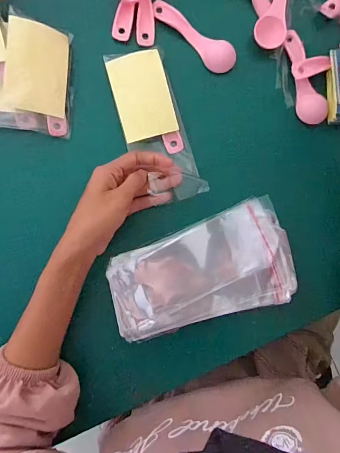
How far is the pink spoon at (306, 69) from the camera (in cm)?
36.5
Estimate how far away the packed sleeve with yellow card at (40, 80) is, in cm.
33.7
